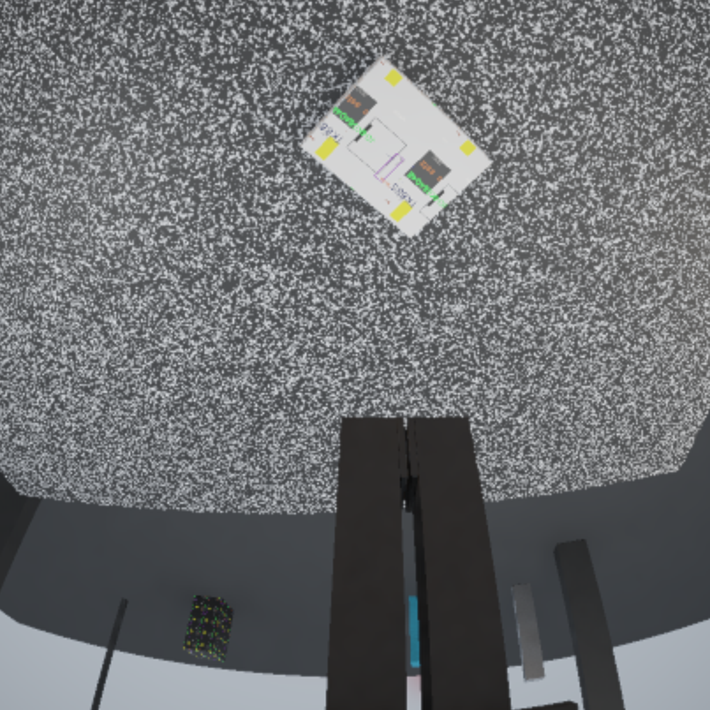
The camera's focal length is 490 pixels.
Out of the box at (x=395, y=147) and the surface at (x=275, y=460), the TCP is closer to the box at (x=395, y=147).
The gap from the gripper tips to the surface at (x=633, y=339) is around 0.372 m.
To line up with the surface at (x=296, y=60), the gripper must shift left.
